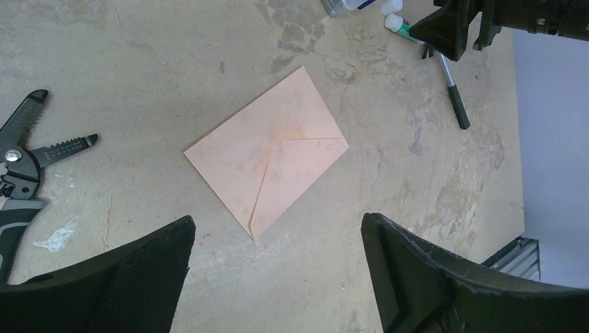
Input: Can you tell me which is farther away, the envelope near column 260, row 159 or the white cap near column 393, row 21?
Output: white cap
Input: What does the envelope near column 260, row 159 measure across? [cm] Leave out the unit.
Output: 11.1
